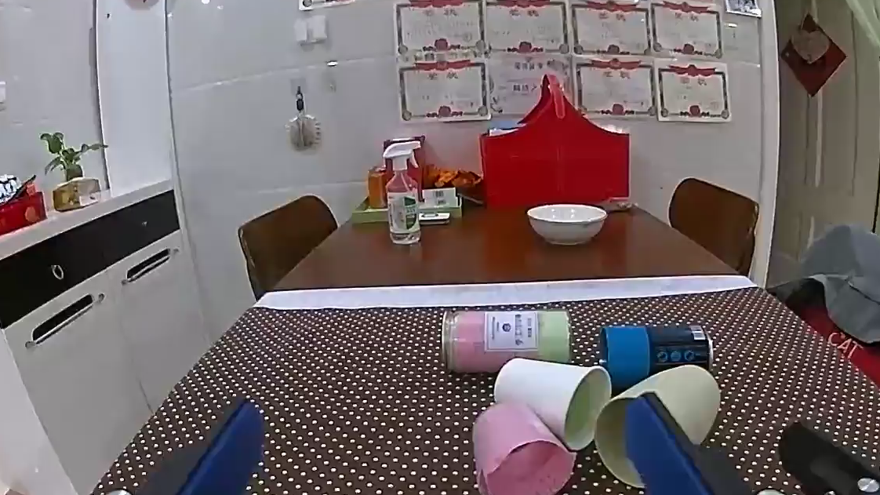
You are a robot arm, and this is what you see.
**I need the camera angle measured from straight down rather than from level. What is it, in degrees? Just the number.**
74

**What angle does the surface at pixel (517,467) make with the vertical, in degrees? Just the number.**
6

